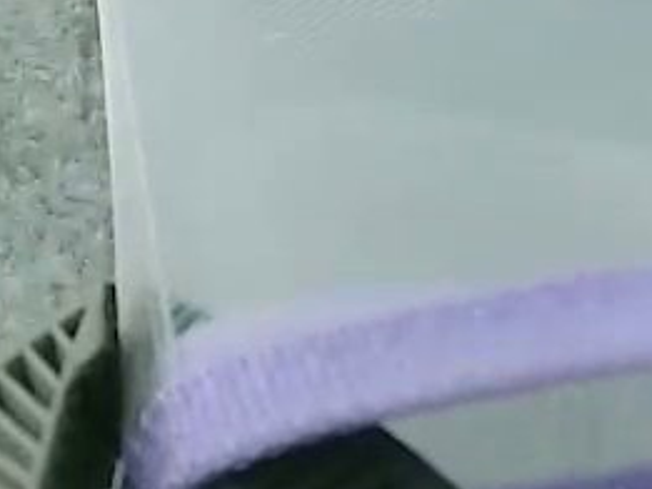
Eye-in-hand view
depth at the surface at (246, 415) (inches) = 4.0
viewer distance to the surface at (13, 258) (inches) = 9.9
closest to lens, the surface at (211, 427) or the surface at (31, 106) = surface at (211, 427)
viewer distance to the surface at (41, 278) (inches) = 9.9
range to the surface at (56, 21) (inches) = 9.8
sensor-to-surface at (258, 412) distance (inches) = 4.0
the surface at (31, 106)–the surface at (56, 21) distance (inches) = 0.8
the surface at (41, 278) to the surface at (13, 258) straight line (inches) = 0.3
